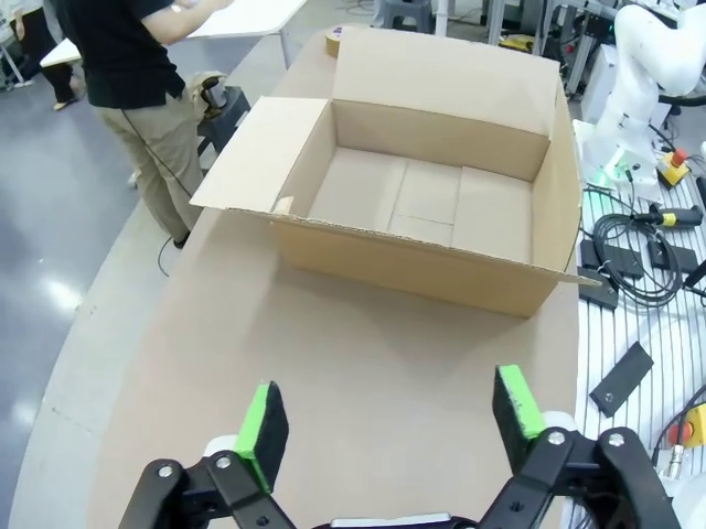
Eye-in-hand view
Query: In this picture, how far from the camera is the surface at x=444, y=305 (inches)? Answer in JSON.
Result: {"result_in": 20.5}
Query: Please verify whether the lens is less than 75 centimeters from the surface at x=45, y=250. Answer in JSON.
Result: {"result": false}
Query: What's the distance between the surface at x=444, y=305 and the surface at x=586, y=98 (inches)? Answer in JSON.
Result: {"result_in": 86.3}
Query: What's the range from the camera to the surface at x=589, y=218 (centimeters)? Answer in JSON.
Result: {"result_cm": 76.0}
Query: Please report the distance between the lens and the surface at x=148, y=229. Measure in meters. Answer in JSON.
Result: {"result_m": 1.744}
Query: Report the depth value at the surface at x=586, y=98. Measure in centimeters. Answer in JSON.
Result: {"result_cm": 194.0}
